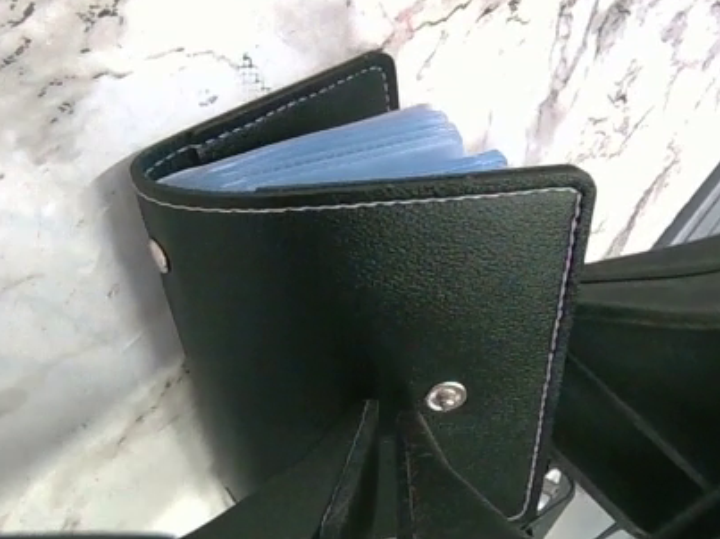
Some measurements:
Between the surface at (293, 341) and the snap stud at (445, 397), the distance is 3.6 centimetres.
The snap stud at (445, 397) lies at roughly 14.7 centimetres from the camera.
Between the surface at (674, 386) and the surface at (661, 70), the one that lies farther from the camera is the surface at (661, 70).
